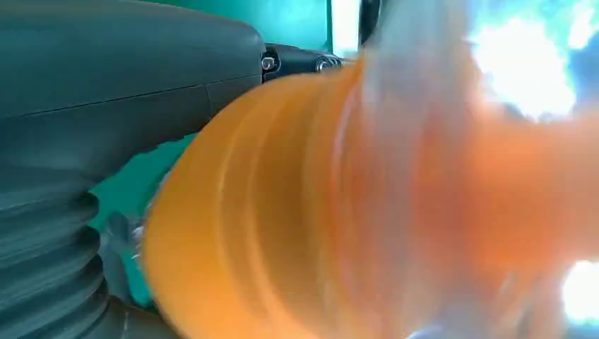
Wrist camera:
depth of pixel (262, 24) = 0.506 m
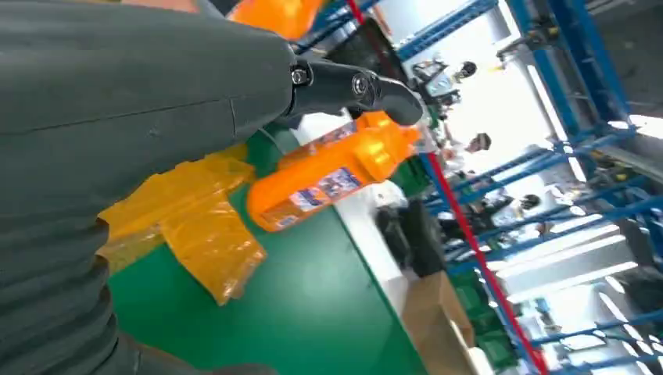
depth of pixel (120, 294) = 0.322 m
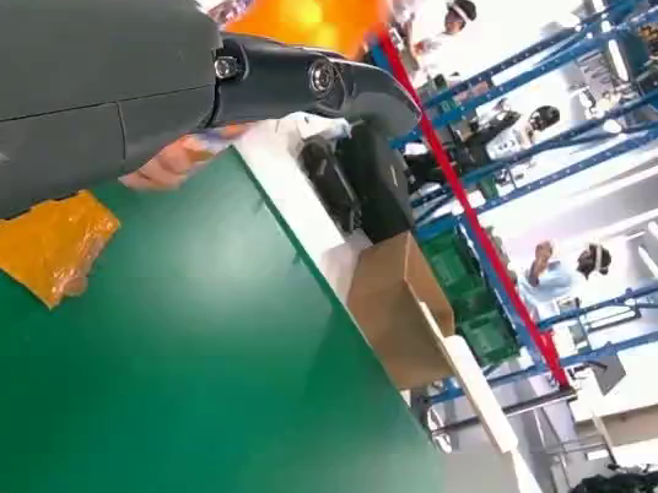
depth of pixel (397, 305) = 0.959 m
